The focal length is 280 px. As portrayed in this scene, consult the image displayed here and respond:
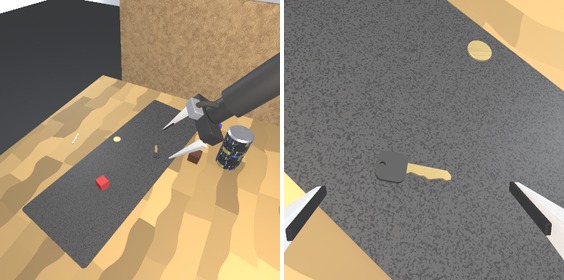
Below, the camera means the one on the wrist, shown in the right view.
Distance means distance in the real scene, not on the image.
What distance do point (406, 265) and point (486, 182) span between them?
79 mm

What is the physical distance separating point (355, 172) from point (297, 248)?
2.16 inches

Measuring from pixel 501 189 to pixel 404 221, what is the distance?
7.5cm

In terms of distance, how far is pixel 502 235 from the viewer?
0.186 meters

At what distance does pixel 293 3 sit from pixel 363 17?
58mm

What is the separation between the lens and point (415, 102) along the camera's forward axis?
21.5 cm

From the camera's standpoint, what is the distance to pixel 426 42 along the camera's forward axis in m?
0.244

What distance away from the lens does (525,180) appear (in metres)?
0.208

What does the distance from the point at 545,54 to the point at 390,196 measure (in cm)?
21.0

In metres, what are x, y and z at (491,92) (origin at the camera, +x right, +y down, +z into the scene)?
(0.057, -0.041, 0.237)

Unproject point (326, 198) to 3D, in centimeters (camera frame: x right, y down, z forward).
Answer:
(-6.0, 3.6, 17.0)

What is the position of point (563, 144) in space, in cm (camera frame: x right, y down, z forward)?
(11.4, 0.4, 23.1)

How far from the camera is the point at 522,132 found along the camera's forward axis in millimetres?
227

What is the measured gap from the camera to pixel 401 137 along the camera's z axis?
0.654 ft

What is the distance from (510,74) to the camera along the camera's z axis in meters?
0.251

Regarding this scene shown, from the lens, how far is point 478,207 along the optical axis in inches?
7.50

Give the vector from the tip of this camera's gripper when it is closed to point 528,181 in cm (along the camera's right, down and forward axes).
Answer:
(8.0, 0.7, 6.8)

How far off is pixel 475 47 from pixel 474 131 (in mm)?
86

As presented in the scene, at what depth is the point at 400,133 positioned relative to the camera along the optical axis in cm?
20.1
